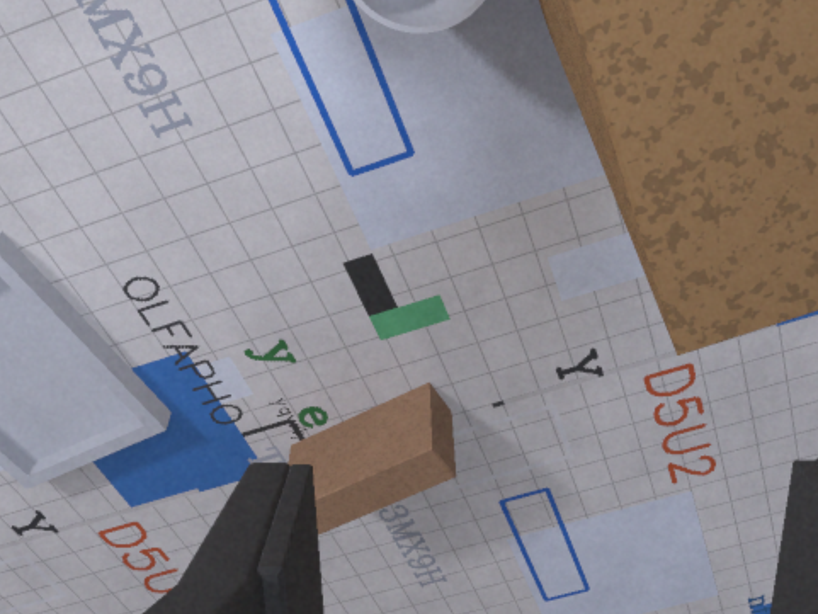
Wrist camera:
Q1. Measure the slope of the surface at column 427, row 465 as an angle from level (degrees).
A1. 0°

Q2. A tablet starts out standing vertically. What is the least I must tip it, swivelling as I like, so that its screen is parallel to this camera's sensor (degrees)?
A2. 55°

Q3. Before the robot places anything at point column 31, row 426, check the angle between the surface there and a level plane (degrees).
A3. 0°

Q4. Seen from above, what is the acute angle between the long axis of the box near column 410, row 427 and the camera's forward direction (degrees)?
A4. 60°

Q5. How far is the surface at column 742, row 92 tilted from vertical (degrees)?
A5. 90°

